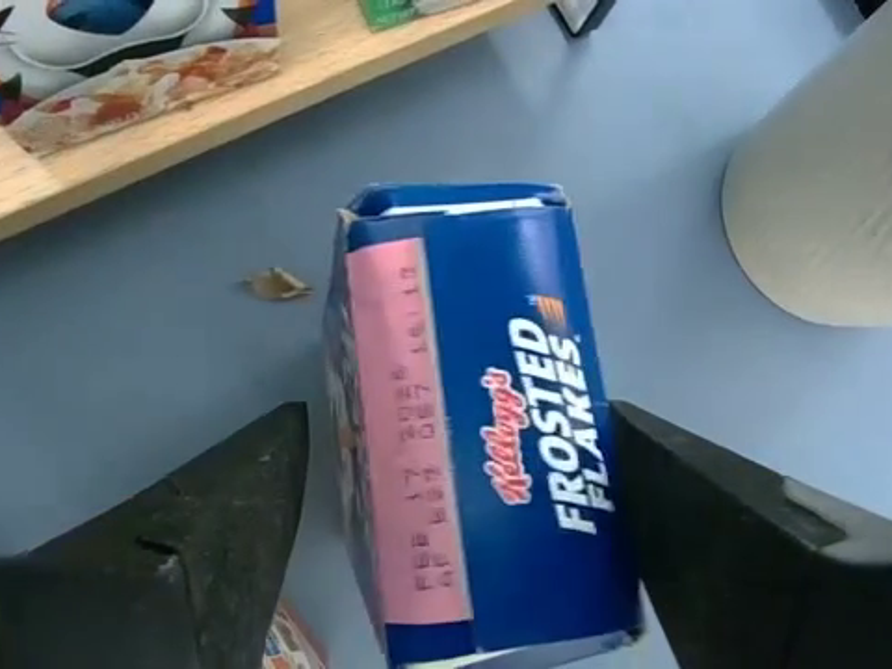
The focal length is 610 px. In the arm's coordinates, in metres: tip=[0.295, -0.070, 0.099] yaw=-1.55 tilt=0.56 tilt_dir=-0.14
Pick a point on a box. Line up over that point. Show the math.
Box: at (73, 67)
Going straight down, the gripper lands at: (470, 437)
Offset right in the image ≈ -0.085 m
Offset up in the image ≈ 0.083 m
Image right, in the arm's axes = (cos(yaw), sin(yaw)) = (cos(-1.55), sin(-1.55)) = (0.021, -1.000)
Image up, in the arm's axes = (-sin(yaw), cos(yaw)) = (1.000, 0.021)
Move = offset right · image right + offset up · image up = -0.085 · (0.021, -1.000) + 0.083 · (1.000, 0.021) = (0.081, 0.087) m
Goal = tip + move = (0.295, -0.070) + (0.081, 0.087) = (0.376, 0.017) m
Length of the move = √(0.081² + 0.087²) = 0.119 m
Lined up before the move (within 0.02 m)? 0.119 ≥ 0.02, so no
